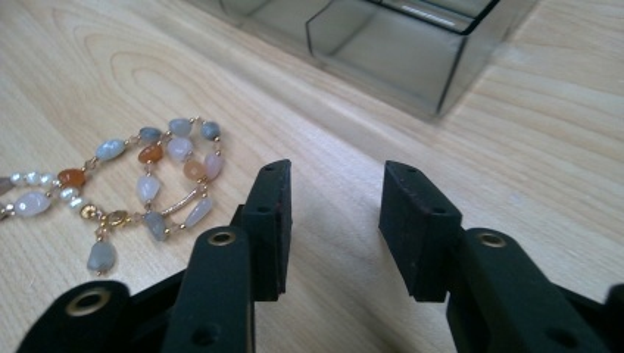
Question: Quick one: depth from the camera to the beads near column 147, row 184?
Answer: 12.7cm.

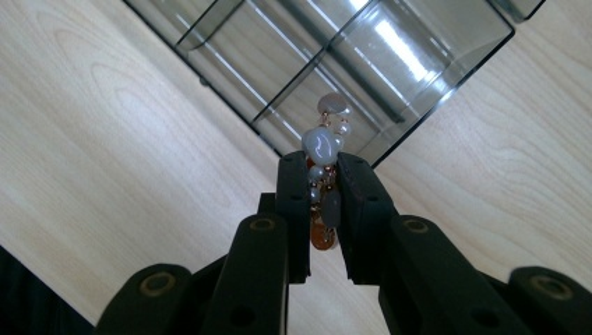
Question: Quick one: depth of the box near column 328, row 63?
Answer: 18.9cm.

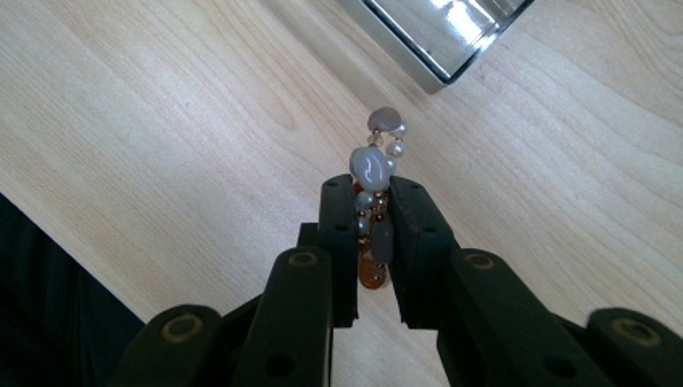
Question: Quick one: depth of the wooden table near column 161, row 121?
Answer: 17.5cm.

